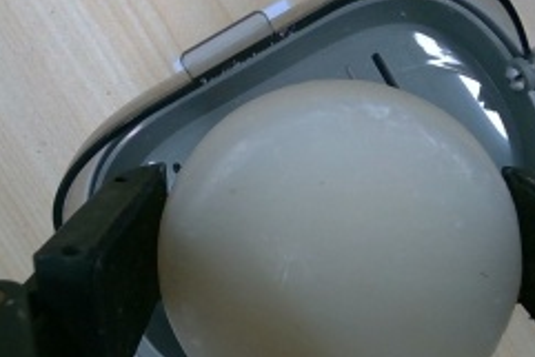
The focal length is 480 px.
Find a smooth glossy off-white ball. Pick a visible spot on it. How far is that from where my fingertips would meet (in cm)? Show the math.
Where the fingertips would meet: at (328, 194), depth ≈ 11.2 cm
Smooth glossy off-white ball: at (340, 233), depth ≈ 7.3 cm
Ahead = object depth − fingertip depth = 7.3 − 11.2 = -3.9 cm
Right of the fingertips ≈ -0.1 cm
Down from the fingertips ≈ 0.4 cm
Total distance = √(ahead² + right² + down²) = √((-3.9)² + (-0.1)² + 0.4²) = 3.9 cm
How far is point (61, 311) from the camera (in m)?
0.066
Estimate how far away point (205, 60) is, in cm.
15.9
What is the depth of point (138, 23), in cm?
16.8
